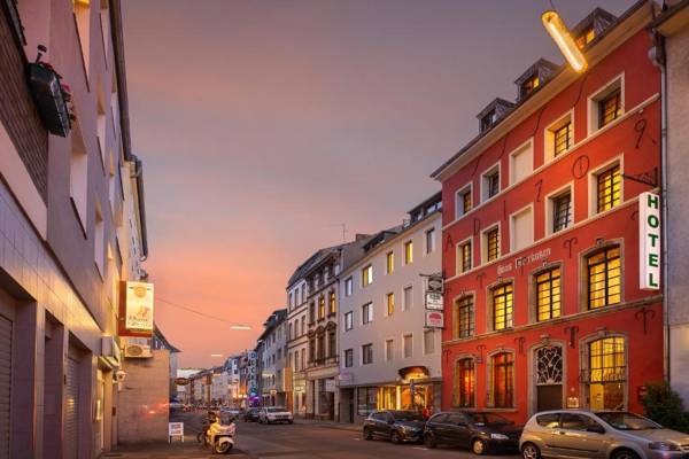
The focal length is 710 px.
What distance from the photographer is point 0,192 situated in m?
6.36

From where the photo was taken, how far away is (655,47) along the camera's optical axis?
21.2 metres

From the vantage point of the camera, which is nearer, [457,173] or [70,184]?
[70,184]

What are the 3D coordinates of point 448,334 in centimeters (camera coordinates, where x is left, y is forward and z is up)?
(-500, 3438, -505)

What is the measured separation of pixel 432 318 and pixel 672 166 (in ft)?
52.1

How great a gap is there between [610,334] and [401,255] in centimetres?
2062

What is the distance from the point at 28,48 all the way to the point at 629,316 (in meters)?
18.9

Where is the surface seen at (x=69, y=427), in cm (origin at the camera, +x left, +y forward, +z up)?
(524, 1362, -378)

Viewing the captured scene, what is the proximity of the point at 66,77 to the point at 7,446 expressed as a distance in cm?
519

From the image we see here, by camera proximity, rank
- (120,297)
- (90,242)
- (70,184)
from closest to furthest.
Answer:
1. (70,184)
2. (90,242)
3. (120,297)

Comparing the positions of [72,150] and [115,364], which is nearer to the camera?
[72,150]

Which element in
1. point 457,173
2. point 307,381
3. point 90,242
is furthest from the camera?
point 307,381

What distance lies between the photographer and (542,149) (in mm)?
27531

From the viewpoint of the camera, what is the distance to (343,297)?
5425 cm

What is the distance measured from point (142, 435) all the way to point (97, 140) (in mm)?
16767

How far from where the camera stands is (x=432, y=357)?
36.6m

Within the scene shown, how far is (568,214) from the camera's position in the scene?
85.3ft

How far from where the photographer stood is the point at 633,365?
2144 cm

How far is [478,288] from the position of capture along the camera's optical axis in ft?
104

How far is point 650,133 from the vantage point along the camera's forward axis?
21547 mm

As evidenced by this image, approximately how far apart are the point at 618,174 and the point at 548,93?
5.03m

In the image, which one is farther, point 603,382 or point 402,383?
point 402,383

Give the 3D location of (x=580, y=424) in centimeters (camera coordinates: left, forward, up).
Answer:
(-596, 1806, -492)
